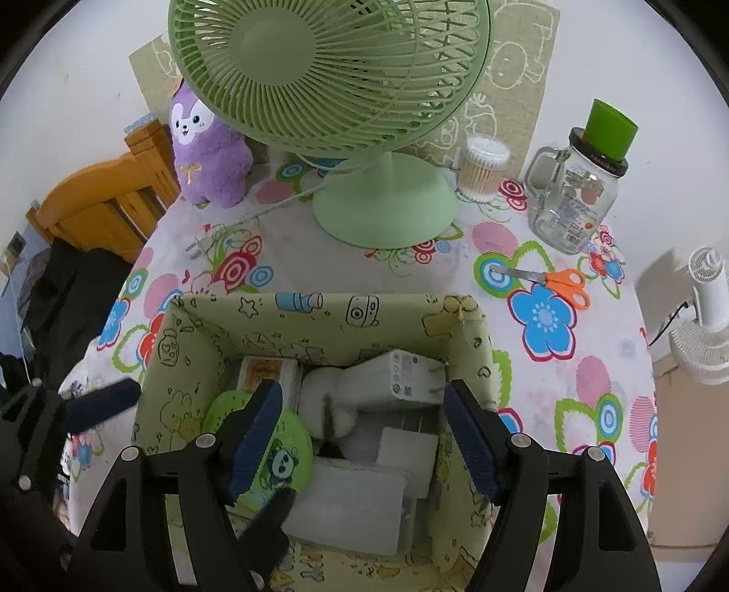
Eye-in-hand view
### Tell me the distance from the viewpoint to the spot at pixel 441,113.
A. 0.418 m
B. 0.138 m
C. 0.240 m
B. 0.138 m

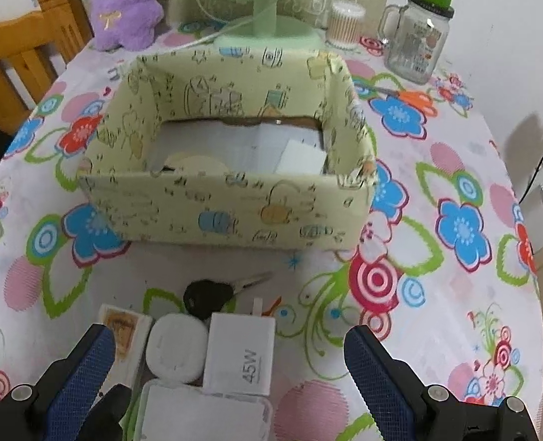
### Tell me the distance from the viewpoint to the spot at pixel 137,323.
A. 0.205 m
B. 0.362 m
A. 0.205 m

